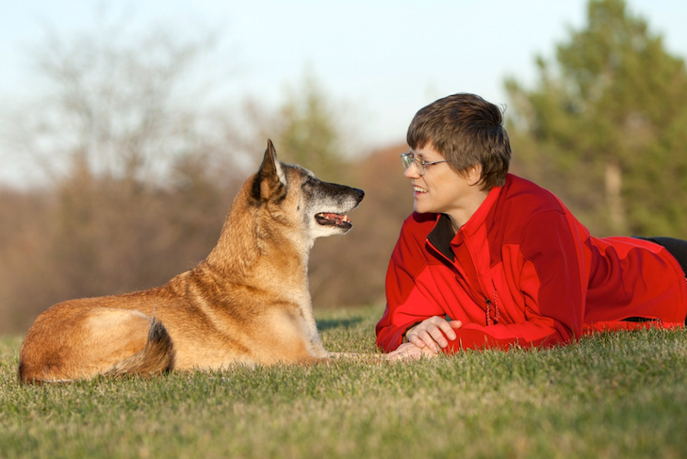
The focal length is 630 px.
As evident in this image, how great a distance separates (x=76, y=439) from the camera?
3.04 meters

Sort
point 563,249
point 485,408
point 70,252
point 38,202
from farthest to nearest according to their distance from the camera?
point 38,202 > point 70,252 > point 563,249 > point 485,408

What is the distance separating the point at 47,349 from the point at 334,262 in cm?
2769

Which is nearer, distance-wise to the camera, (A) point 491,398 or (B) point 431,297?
(A) point 491,398

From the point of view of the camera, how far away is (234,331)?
516cm

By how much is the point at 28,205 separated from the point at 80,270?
9261 millimetres

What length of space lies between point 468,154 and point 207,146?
26.1 m

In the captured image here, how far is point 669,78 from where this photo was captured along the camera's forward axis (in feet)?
112

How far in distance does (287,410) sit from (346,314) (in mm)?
6811

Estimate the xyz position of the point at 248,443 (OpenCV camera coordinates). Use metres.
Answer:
(-0.40, 0.90, 2.66)

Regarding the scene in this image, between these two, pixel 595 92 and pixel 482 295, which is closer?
pixel 482 295

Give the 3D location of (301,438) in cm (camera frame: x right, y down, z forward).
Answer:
(-18, 90, 272)

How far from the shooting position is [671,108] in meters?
34.4

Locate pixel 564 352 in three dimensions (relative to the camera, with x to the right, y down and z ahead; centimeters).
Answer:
(140, 78, 404)

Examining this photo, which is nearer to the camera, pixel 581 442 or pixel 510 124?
pixel 581 442

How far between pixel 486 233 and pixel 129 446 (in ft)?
9.56

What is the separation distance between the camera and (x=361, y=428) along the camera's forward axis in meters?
2.84

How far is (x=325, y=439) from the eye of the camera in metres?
2.66

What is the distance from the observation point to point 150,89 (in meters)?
28.7

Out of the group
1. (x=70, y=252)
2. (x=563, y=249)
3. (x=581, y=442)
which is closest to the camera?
(x=581, y=442)

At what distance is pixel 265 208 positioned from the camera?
5527 millimetres

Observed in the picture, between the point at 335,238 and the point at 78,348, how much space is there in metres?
28.2

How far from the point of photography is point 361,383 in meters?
3.84
